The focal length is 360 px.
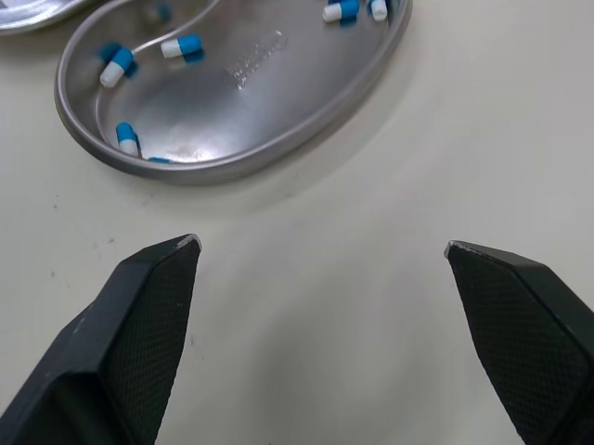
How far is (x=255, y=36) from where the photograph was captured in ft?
0.62

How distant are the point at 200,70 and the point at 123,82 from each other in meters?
0.04

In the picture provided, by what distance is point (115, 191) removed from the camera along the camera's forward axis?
158 mm

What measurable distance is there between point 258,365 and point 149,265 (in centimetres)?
6.5

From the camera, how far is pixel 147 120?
17.0cm

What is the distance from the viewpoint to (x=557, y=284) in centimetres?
6.9

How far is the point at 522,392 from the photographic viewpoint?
0.07 m

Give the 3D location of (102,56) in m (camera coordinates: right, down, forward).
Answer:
(-0.094, -0.082, 0.171)

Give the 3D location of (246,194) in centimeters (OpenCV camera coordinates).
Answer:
(-2.2, -1.4, 15.5)

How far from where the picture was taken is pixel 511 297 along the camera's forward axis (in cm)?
7.2

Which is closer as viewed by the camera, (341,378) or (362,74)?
(341,378)

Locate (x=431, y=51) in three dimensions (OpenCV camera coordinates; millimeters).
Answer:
(67, -88, 181)

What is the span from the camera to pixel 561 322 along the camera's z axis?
6.0 cm

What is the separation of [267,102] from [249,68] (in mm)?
24

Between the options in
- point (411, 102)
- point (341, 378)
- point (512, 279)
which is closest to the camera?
point (512, 279)

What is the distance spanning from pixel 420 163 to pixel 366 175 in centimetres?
2.5

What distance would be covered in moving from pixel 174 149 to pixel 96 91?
0.165 feet

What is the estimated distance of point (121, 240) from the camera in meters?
0.15

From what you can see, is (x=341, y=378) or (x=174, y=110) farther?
(x=174, y=110)

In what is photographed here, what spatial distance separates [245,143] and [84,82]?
7.9cm

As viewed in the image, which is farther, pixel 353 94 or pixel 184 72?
pixel 184 72

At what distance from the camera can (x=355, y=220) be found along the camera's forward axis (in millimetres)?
148

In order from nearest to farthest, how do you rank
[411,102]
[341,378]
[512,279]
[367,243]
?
[512,279] → [341,378] → [367,243] → [411,102]
